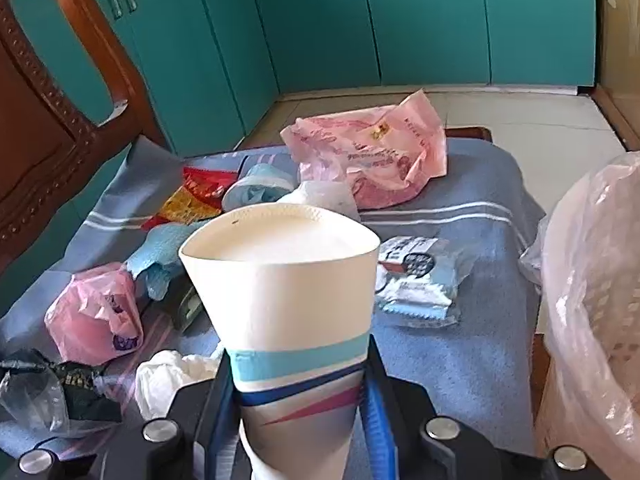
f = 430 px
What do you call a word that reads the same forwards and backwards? A palindrome
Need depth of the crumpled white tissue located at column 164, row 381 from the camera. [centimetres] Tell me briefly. 20.6 cm.
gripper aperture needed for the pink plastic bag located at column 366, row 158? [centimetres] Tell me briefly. Probably around 8.4 cm.
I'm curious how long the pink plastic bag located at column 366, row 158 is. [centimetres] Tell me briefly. About 13.0 cm, I think.
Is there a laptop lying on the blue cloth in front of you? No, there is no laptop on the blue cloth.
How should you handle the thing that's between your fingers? Grip the paper cup gently, because squeezing harder would crush its thin sides.
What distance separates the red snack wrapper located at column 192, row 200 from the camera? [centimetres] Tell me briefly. Roughly 39.6 cm.
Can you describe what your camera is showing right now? My gripper is holding a paper cup above a blue cloth-covered seat scattered with crumpled wrappers, bags and tissues, with a lined bin to the right and teal cabinets behind.
